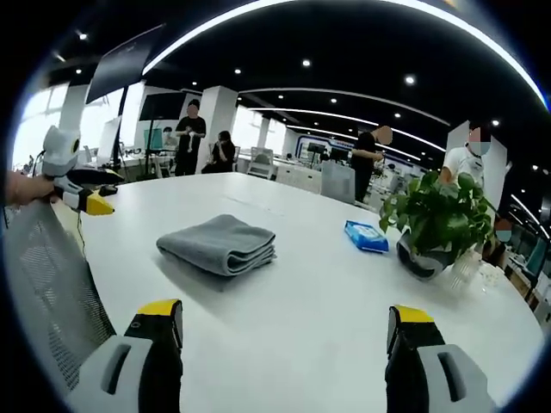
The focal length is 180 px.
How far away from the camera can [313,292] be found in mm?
293

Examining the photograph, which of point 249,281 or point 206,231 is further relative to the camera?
point 206,231

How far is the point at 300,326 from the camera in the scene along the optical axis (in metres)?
0.220

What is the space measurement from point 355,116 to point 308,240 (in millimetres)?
5211

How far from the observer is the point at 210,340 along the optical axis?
0.169 metres

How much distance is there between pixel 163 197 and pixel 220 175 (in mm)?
627

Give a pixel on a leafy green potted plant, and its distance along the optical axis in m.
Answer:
(437, 222), 0.316 m

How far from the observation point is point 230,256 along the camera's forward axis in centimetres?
24.1

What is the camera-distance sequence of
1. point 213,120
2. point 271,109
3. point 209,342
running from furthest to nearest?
point 271,109
point 213,120
point 209,342

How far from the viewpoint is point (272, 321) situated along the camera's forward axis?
221 millimetres

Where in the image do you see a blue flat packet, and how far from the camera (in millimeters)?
(365, 237), 499 millimeters

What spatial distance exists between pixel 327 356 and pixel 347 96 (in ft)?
15.124

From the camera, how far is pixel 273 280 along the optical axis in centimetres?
30.5

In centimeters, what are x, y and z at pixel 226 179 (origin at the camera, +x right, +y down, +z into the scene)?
(-34.6, -25.4, 107.2)

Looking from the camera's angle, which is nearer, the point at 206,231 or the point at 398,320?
the point at 398,320

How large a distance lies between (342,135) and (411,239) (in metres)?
5.654

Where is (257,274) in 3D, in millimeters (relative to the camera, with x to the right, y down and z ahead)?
(-44, 96, 313)

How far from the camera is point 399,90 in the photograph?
2.231 metres

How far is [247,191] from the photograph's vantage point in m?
0.880
